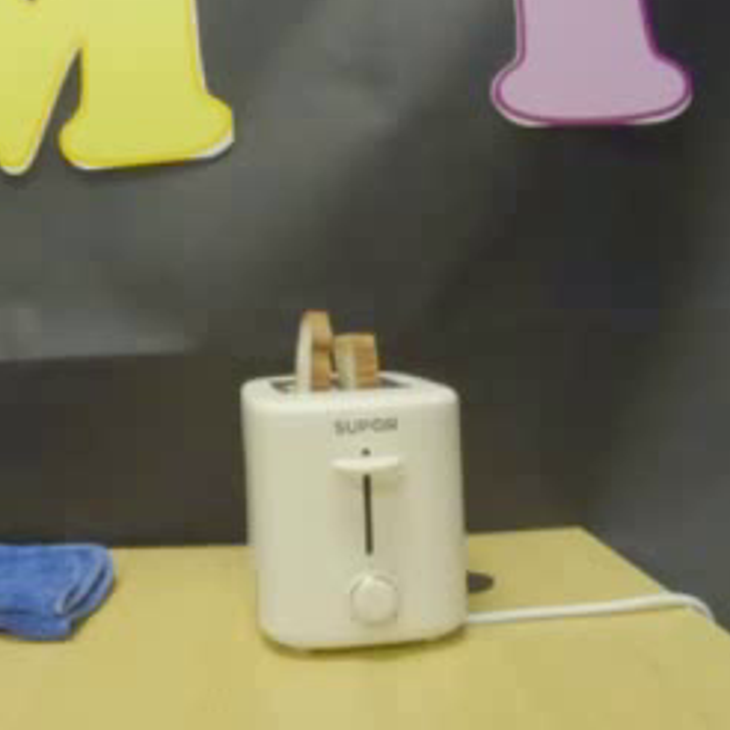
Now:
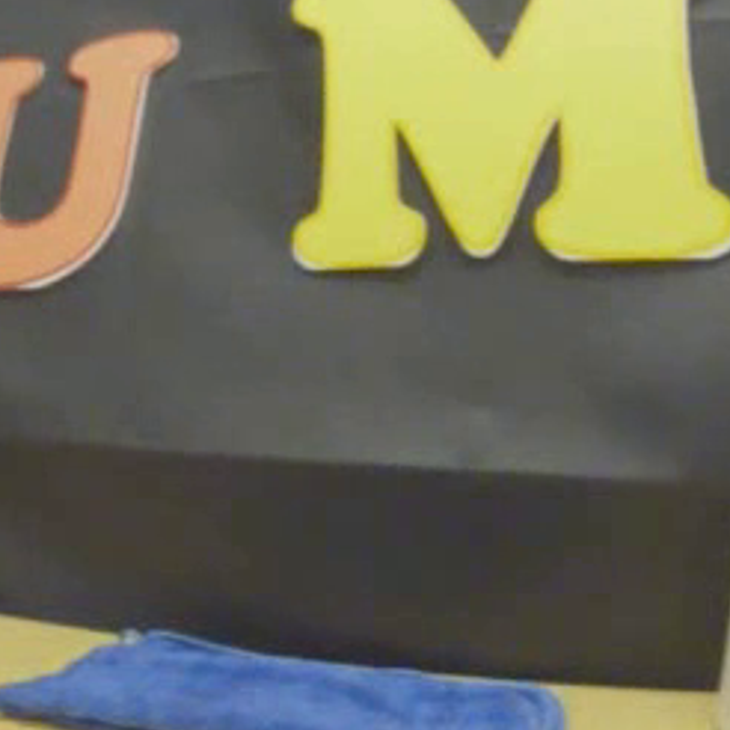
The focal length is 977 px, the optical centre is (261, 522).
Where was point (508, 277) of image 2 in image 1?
[43, 190]
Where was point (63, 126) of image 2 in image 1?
out of view
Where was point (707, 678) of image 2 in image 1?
[243, 529]
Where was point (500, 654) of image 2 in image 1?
[69, 526]
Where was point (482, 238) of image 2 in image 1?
[16, 158]
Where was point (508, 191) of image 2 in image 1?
[38, 115]
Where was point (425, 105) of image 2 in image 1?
out of view
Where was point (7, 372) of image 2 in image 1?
out of view
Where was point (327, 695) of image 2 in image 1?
out of view
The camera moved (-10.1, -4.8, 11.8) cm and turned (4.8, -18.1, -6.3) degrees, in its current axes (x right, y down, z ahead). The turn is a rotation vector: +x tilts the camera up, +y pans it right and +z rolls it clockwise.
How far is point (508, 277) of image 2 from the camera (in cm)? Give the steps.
Same point in image 1: (43, 190)
Lens distortion: too large to triangulate
Estimated depth ≈ 76.0 cm
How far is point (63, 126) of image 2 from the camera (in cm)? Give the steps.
Same point in image 1: out of view, so can't triangulate
Estimated depth ≈ 99.8 cm
